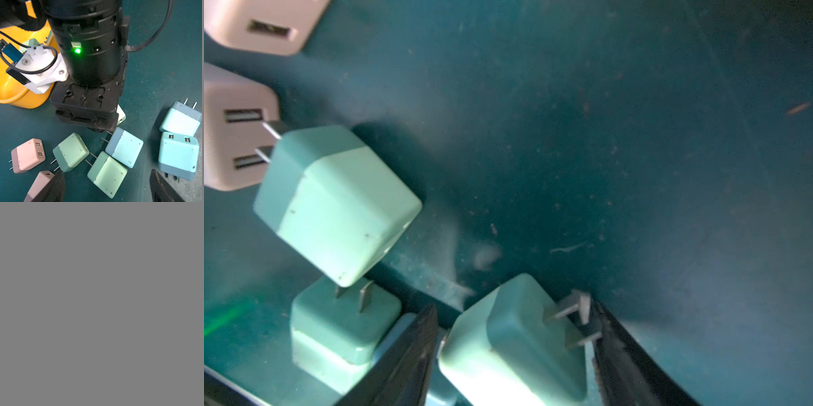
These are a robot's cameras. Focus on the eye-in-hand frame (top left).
Query: Judging by the image, how wide do you think the pale blue plug at (125, 148) is?
A. 43 mm
B. 25 mm
Result: A
Query: Tell me how far into the scene the pale blue plug at (125, 148) sits, measured from the camera.
A. 304 mm
B. 169 mm
Result: B
Query: I want to know how far the green plug at (71, 151) is from the camera.
A. 50 mm
B. 183 mm
C. 95 mm
D. 26 mm
Result: B
